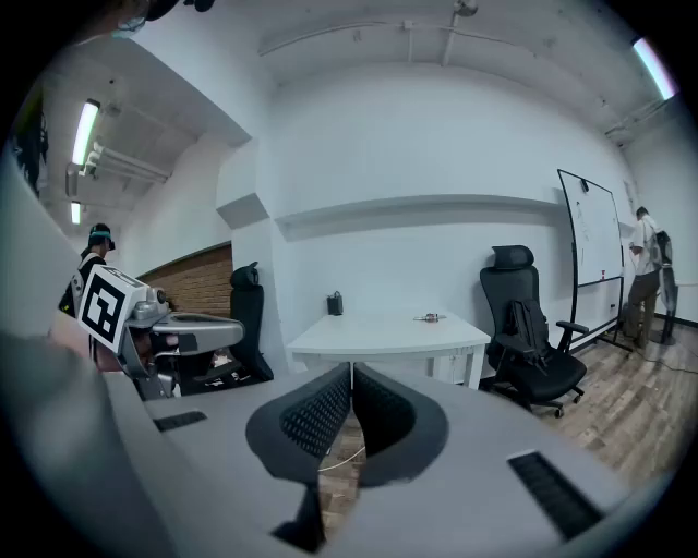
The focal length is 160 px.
Operator: Find the distance between the surface at <498, 239> and the camera. Tell me briefly.
Robot: The surface at <498, 239> is at a depth of 40.2 in.
Operator: Find the distance between the surface at <365, 179> and the camera. Tell me briefly.
Robot: The surface at <365, 179> is at a depth of 40.4 in.
Operator: Find the distance between the surface at <386, 128> and the camera. Tell me briefly.
Robot: The surface at <386, 128> is at a depth of 38.4 in.
Operator: Find the distance between the surface at <334, 190> and the camera. Tell me briefly.
Robot: The surface at <334, 190> is at a depth of 42.0 in.
Operator: Find the distance between the surface at <362, 185> and the camera. Tell me briefly.
Robot: The surface at <362, 185> is at a depth of 40.6 in.
Operator: Find the distance between the surface at <372, 250> and the camera. Tell me briefly.
Robot: The surface at <372, 250> is at a depth of 47.4 in.
Operator: Depth reading at the surface at <301, 146>? Use a full sentence.
Robot: As far as I can tell, the surface at <301, 146> is 43.1 in from the camera.
Operator: What distance is there between the surface at <362, 185> and the surface at <498, 239>? Use a full sentence.
Robot: The direct distance between the surface at <362, 185> and the surface at <498, 239> works out to 44.5 in.
